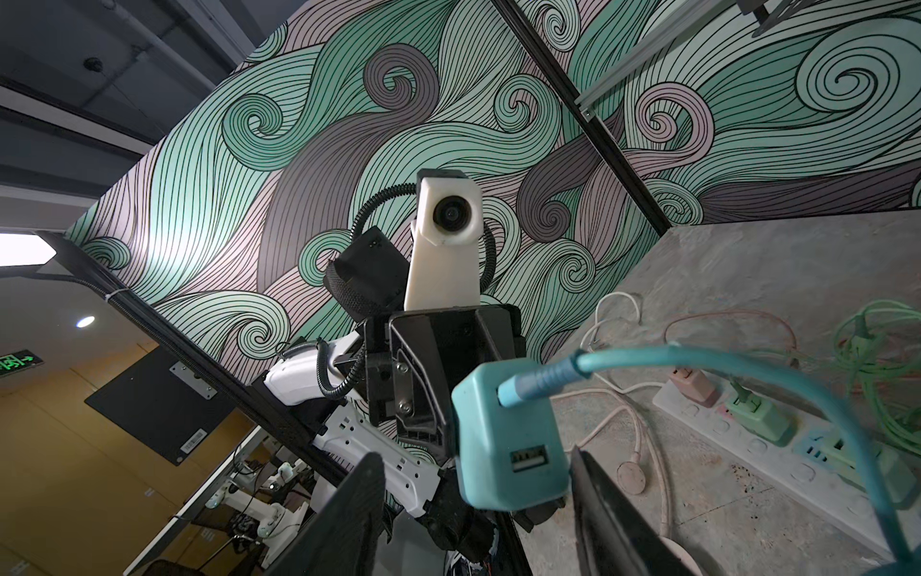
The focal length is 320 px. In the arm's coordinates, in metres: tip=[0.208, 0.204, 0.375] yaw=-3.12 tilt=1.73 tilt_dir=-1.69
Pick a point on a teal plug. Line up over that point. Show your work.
Teal plug: pixel (513, 466)
Where the gripper would land: (482, 481)
Error right in the picture ≈ 0.009 m
Error up in the picture ≈ 0.001 m
Picture right, in the arm's axes = (cos(yaw), sin(yaw)) = (cos(-3.12), sin(-3.12)) = (-1.000, -0.022)
Picture up, in the arm's axes = (-sin(yaw), cos(yaw)) = (0.022, -1.000)
Move = error right × picture right + error up × picture up = 0.009 × (-1.000, -0.022) + 0.001 × (0.022, -1.000) = (-0.009, -0.001) m
Target = tip + move = (0.208, 0.204) + (-0.009, -0.001) = (0.199, 0.203) m
Length of the move = √((-0.009)² + (-0.001)²) = 0.009 m
Lined up before moving (within 0.02 m)? 0.009 < 0.02, so yes
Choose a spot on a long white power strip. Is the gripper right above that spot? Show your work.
Long white power strip: pixel (791, 466)
Where the gripper would land: (482, 481)
Error right in the picture ≈ 0.133 m
Error up in the picture ≈ 0.183 m
Picture right, in the arm's axes = (cos(yaw), sin(yaw)) = (cos(-3.12), sin(-3.12)) = (-1.000, -0.022)
Picture up, in the arm's axes = (-sin(yaw), cos(yaw)) = (0.022, -1.000)
Move = error right × picture right + error up × picture up = 0.133 × (-1.000, -0.022) + 0.183 × (0.022, -1.000) = (-0.129, -0.186) m
Target = tip + move = (0.208, 0.204) + (-0.129, -0.186) = (0.079, 0.018) m
Length of the move = √((-0.129)² + (-0.186)²) = 0.226 m
Lined up (within 0.02 m)? 0.226 ≥ 0.02, so no
